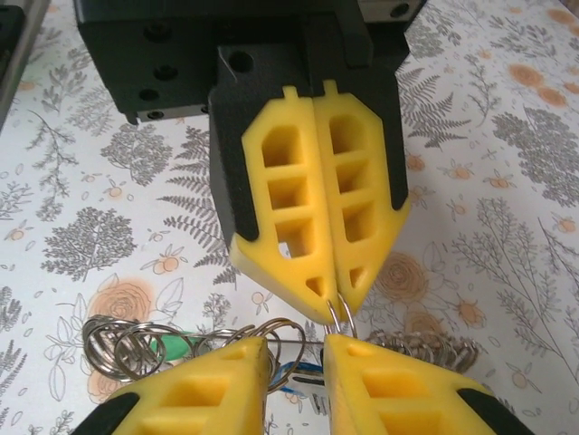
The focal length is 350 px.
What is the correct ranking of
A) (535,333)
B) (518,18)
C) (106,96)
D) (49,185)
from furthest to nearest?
(518,18)
(106,96)
(49,185)
(535,333)

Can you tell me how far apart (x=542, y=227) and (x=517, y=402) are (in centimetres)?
15.0

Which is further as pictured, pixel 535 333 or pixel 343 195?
pixel 535 333

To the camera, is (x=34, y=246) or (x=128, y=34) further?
(x=34, y=246)

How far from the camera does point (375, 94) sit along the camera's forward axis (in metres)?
0.10

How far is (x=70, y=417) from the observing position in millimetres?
197

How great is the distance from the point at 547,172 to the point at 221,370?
372 mm

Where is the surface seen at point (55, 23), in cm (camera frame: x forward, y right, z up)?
(39.5, -26.8, 21.9)

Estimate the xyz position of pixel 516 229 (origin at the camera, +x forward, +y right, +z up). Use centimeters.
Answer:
(29.2, 18.7, -1.0)

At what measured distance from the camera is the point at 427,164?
0.32m

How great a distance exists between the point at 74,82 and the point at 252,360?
0.38 meters

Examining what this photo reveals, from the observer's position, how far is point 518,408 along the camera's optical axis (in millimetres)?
218

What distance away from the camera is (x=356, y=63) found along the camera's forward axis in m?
0.10

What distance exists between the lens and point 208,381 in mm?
71

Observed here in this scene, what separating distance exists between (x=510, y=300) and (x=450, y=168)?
0.414 ft

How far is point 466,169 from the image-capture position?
325 millimetres

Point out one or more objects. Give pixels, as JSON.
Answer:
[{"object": "green key", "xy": [173, 346]}, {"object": "blue key", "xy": [289, 373]}]

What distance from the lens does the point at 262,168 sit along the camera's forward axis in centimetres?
8.9
